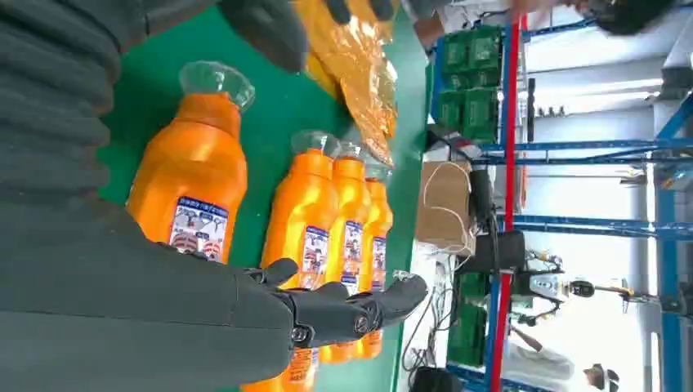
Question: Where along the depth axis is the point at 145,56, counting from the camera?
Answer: Roughly 10.8 in.

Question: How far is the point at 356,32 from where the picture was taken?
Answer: Roughly 22.9 in.

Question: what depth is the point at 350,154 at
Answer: Roughly 19.7 in.

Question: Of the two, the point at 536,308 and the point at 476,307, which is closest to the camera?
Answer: The point at 476,307.

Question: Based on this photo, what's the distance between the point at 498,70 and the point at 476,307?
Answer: Roughly 69.8 in.

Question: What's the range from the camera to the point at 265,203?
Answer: Roughly 16.0 in.

